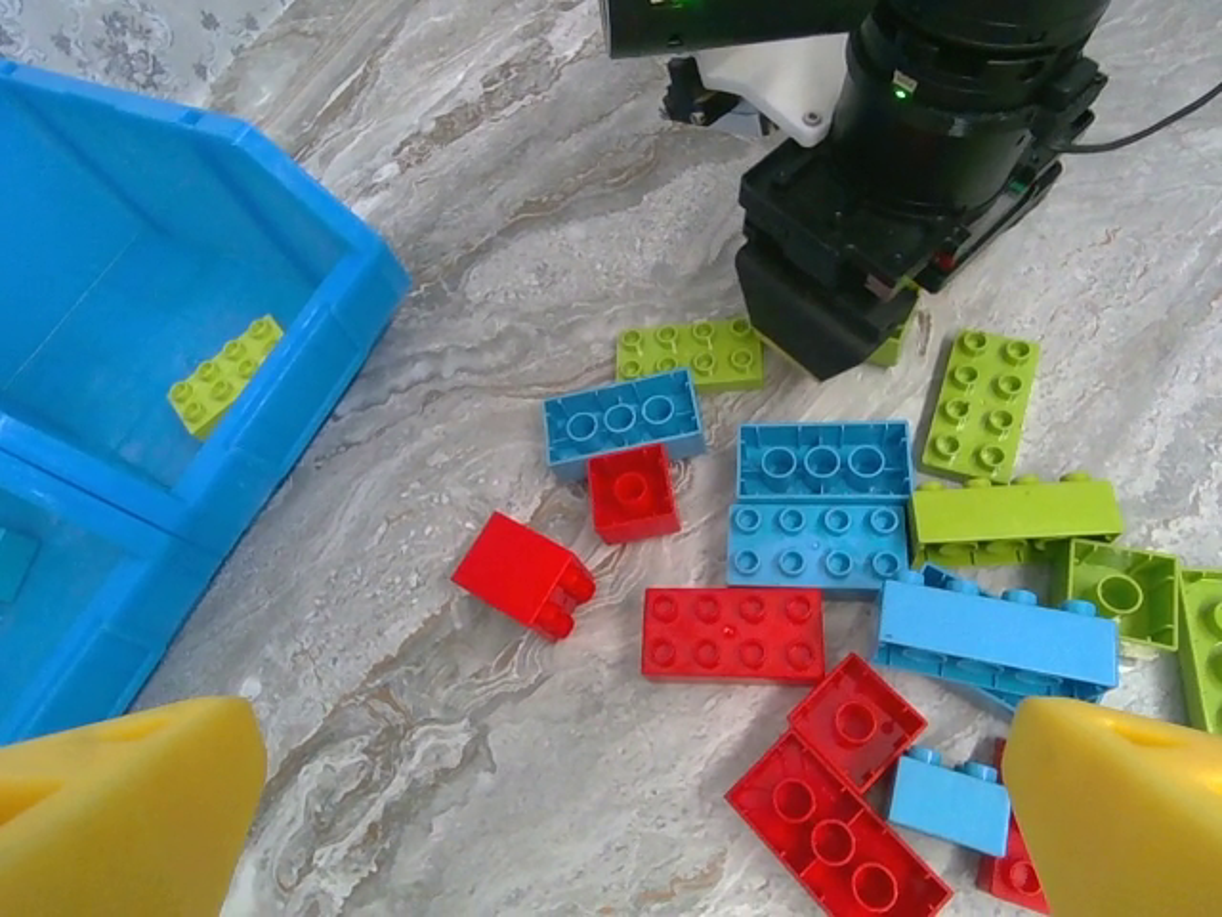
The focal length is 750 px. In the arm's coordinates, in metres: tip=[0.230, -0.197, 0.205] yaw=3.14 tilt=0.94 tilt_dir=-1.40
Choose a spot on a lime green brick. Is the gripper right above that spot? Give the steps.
Lime green brick: at (990, 371)
Spot straight below the gripper: (752, 805)
Offset right in the image ≈ 0.105 m
Offset up in the image ≈ 0.156 m
Image right, in the arm's axes = (cos(yaw), sin(yaw)) = (cos(3.14), sin(3.14)) = (-1.000, 0.002)
Image up, in the arm's axes = (-sin(yaw), cos(yaw)) = (-0.002, -1.000)
Move = offset right * image right + offset up * image up = 0.105 * (-1.000, 0.002) + 0.156 * (-0.002, -1.000) = (-0.105, -0.156) m
Target = tip + move = (0.230, -0.197) + (-0.105, -0.156) = (0.125, -0.353) m
Length of the move = sqrt((-0.105)^2 + (-0.156)^2) = 0.188 m
Lined up (within 0.02 m)? 0.188 >= 0.02, so no
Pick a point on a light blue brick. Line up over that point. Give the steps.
Light blue brick: at (655, 409)
Spot straight below the gripper: (752, 805)
Offset right in the image ≈ -0.027 m
Offset up in the image ≈ 0.149 m
Image right, in the arm's axes = (cos(yaw), sin(yaw)) = (cos(3.14), sin(3.14)) = (-1.000, 0.002)
Image up, in the arm's axes = (-sin(yaw), cos(yaw)) = (-0.002, -1.000)
Move = offset right * image right + offset up * image up = -0.027 * (-1.000, 0.002) + 0.149 * (-0.002, -1.000) = (0.027, -0.149) m
Target = tip + move = (0.230, -0.197) + (0.027, -0.149) = (0.257, -0.346) m
Length of the move = sqrt(0.027^2 + (-0.149)^2) = 0.151 m
Already lined up (within 0.02 m)? 0.151 >= 0.02, so no
